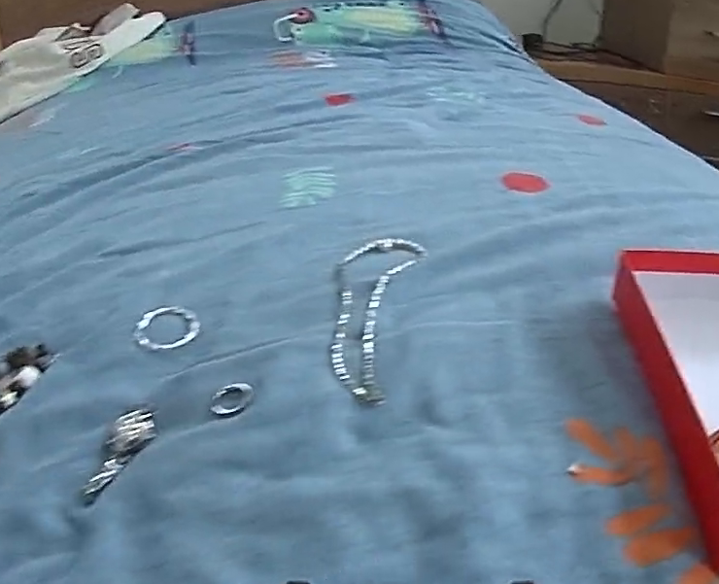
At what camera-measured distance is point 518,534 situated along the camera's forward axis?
0.747 feet

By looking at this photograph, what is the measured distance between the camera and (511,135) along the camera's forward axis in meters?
0.686

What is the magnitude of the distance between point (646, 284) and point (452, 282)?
0.129 metres

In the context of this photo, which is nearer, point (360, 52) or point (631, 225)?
point (631, 225)

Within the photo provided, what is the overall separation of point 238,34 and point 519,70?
64.0 centimetres

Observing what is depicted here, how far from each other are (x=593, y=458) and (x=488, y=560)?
7.9 centimetres

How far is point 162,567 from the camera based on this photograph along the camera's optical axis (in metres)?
0.229

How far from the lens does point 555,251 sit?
1.411 ft

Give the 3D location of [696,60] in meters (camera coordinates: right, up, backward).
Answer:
(0.954, 0.756, -1.492)

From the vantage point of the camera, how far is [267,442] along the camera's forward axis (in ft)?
0.930

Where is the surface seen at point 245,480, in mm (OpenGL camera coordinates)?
(-54, -86, -265)

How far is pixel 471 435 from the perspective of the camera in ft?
0.909

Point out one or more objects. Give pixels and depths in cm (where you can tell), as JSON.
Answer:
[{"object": "silver chain", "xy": [366, 332]}, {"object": "twisted ring", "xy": [167, 327]}, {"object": "bead bracelet", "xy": [4, 391]}, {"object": "silver charm", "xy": [123, 449], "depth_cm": 29.0}, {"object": "small ring", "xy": [232, 397]}]

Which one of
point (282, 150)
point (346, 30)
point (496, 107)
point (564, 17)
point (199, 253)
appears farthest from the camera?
point (564, 17)

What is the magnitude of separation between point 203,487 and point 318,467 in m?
0.056

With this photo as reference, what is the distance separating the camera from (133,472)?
276 mm

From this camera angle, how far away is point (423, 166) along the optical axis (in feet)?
1.934

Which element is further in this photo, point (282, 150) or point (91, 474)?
point (282, 150)
